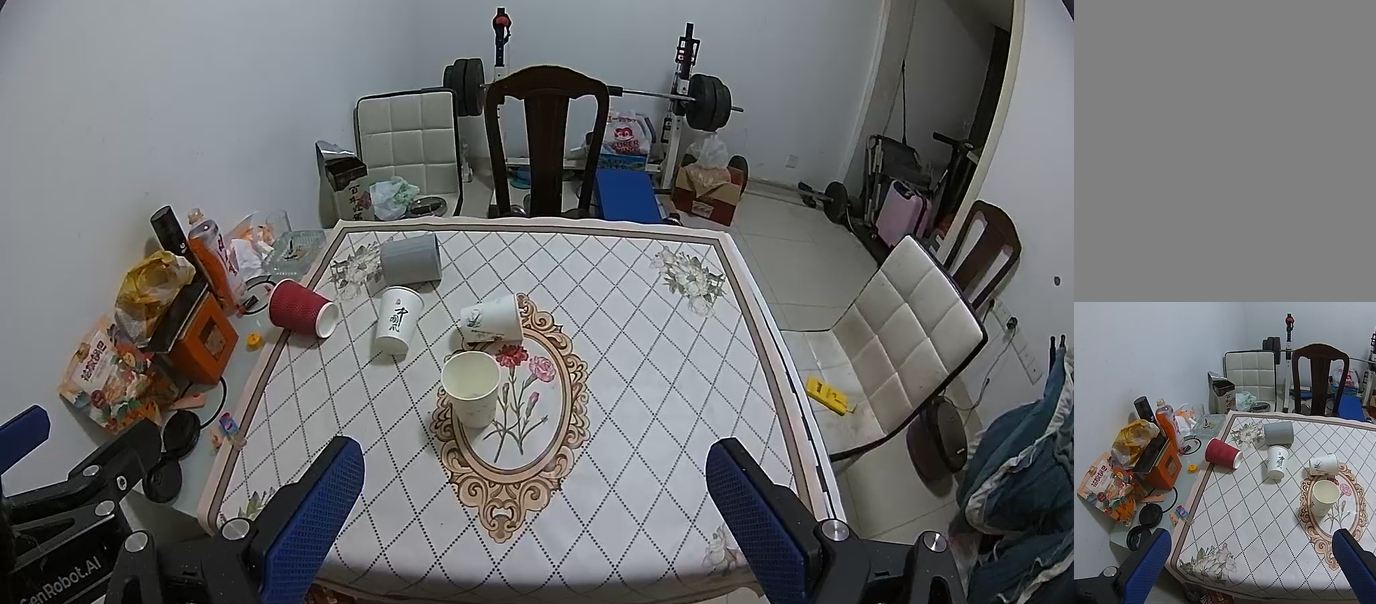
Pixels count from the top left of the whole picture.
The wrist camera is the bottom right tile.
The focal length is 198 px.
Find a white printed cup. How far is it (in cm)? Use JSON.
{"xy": [1323, 465], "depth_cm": 57.9}
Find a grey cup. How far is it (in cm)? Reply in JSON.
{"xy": [1278, 432], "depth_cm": 67.8}
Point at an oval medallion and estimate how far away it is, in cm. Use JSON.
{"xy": [1342, 521], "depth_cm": 50.5}
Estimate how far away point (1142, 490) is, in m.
0.599
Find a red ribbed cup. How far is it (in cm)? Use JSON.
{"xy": [1224, 456], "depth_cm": 63.3}
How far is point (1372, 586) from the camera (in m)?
0.062
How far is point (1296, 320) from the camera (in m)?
1.701
